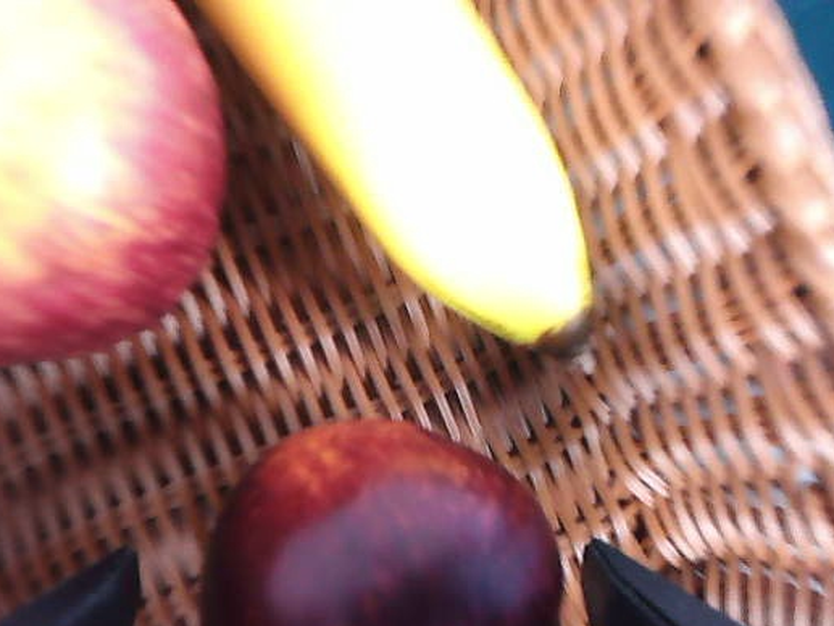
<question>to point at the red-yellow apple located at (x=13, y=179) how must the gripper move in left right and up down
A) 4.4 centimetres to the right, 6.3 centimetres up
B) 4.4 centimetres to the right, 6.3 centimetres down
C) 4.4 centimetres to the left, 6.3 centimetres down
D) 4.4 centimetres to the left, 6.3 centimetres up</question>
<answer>D)</answer>
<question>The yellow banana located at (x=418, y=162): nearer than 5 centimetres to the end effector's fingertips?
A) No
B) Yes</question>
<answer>A)</answer>
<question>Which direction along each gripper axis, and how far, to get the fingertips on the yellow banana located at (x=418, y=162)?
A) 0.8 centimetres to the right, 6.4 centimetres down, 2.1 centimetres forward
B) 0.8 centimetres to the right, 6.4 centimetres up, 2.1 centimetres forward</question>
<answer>B)</answer>
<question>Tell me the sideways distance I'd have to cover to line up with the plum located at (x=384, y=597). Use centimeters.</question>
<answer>0.2 centimetres to the right</answer>
